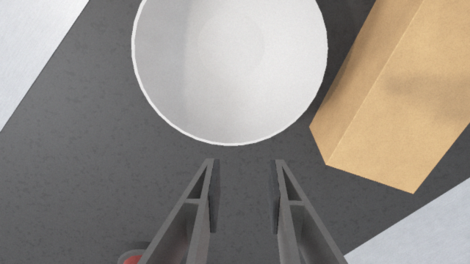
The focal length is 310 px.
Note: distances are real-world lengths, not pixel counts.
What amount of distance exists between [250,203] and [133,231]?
0.664ft

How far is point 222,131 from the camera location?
36.7cm

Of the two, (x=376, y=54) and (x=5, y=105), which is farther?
(x=5, y=105)

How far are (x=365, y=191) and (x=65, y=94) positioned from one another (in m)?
0.45

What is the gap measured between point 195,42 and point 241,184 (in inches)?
8.59

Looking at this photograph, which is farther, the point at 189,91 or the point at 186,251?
the point at 186,251

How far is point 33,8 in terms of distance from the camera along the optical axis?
1.17 m

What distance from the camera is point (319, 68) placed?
318 millimetres

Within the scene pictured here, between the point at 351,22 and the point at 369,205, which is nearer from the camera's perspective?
the point at 351,22

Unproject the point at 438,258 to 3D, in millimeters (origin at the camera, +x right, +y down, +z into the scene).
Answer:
(1126, 702, 1715)

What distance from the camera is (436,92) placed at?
0.968 ft

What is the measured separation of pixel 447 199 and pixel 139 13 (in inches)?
68.72

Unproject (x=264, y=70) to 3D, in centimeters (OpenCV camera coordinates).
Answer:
(3.7, -7.5, 38.0)

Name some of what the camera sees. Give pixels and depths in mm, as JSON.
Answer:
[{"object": "bowl", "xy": [229, 65], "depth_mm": 381}, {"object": "box", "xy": [399, 93], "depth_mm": 297}]

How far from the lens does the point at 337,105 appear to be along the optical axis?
14.00 inches

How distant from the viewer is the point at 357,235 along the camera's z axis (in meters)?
0.51

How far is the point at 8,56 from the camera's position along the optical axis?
49.48 inches

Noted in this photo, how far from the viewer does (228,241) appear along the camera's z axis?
51.9 cm
